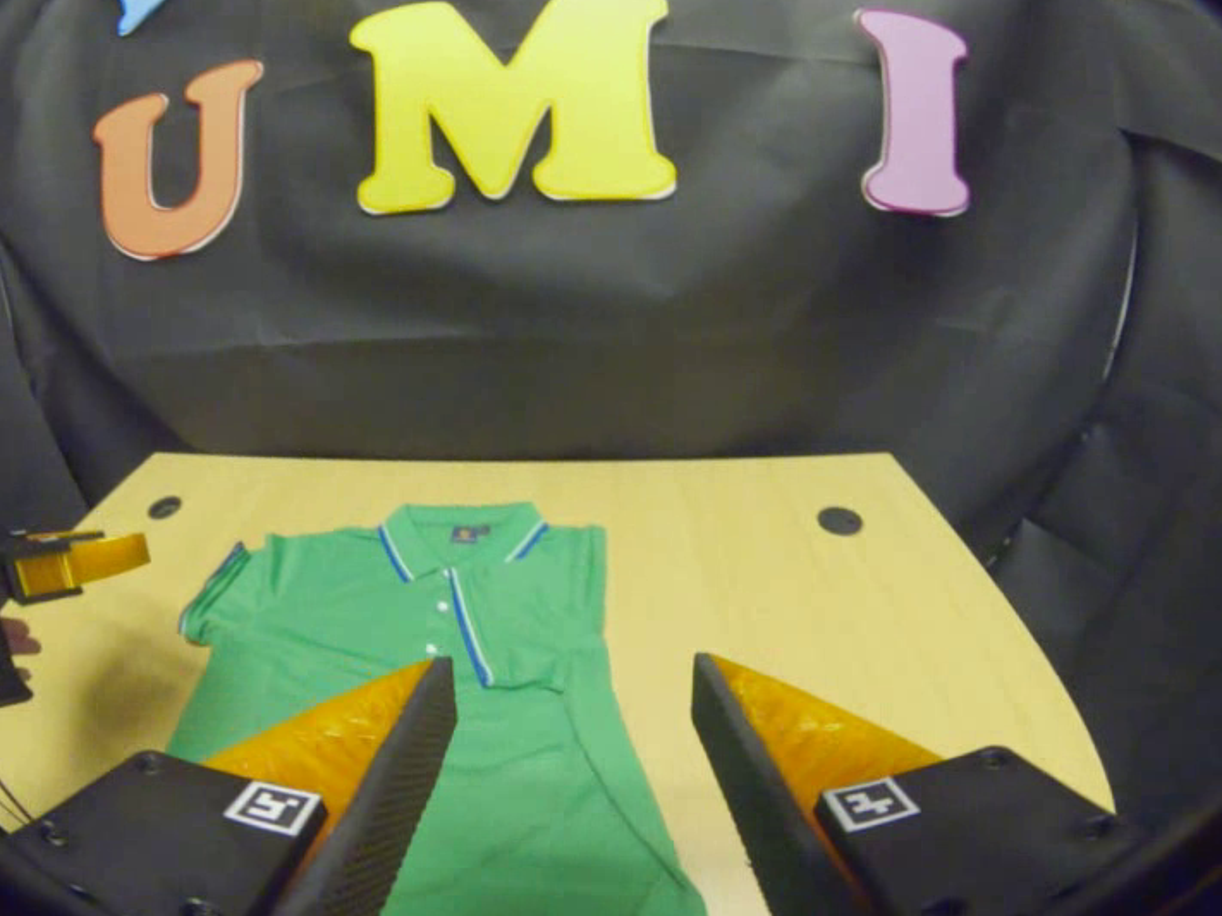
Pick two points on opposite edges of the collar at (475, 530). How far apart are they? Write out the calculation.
Real size ≈ 17.2 cm
Opposite edges: (384, 547), (542, 518)
Size in pixels = √((542 − 384)² + (547 − 518)²) = 161 px
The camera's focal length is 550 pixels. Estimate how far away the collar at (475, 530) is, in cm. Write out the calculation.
Depth = focal length × real size ÷ size in pixels = 550 × 17.2 ÷ 161 = 58.8 cm
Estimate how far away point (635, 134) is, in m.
0.502
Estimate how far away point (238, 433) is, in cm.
70.7
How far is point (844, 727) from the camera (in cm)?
9.3
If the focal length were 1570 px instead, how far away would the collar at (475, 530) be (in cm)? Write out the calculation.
Depth = focal length × real size ÷ size in pixels = 1570 × 17.2 ÷ 161 = 167.7 cm
